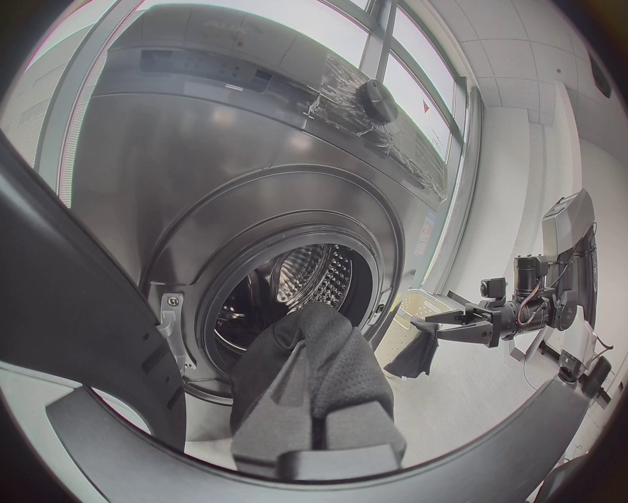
depth to point x=236, y=130: 115 mm
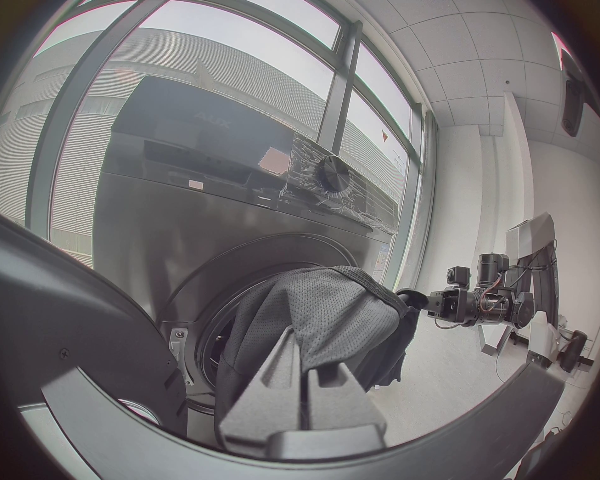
depth to point x=329, y=204: 252 mm
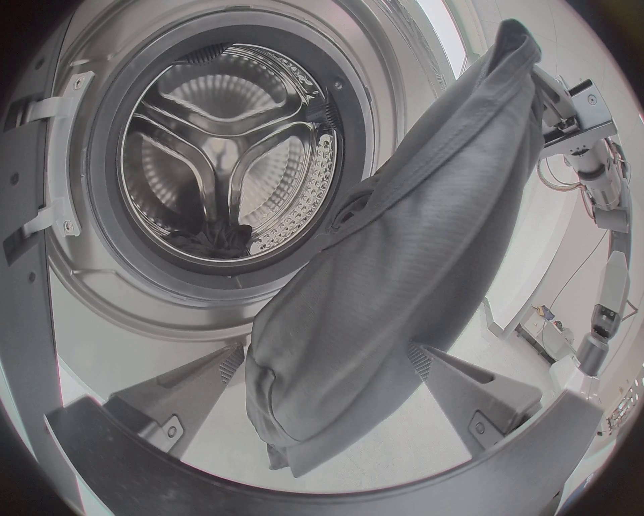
depth to point x=255, y=176: 404 mm
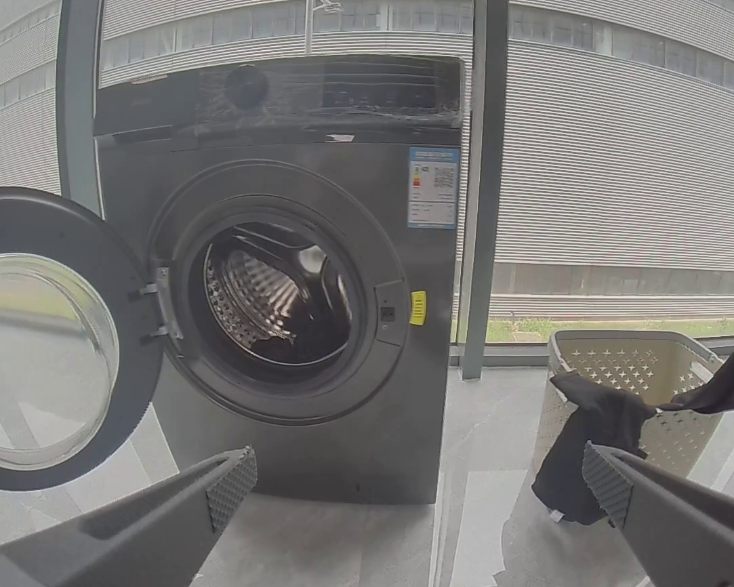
depth to point x=345, y=554: 592 mm
